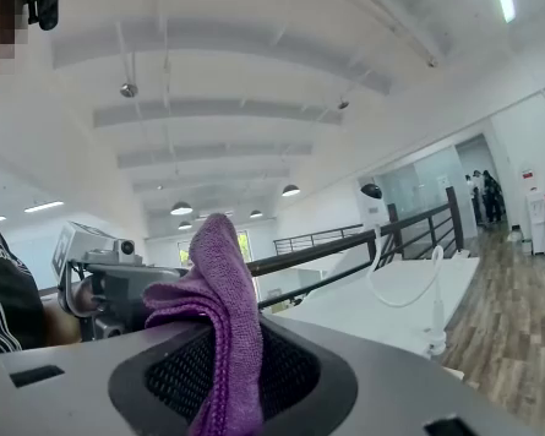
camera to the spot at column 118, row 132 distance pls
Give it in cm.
275.7
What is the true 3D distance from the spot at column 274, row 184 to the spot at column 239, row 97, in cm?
443.8
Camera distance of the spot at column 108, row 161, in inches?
124.4
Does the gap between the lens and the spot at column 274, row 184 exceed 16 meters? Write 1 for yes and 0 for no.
0
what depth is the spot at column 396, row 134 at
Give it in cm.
382.2
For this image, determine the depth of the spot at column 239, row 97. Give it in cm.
324.3
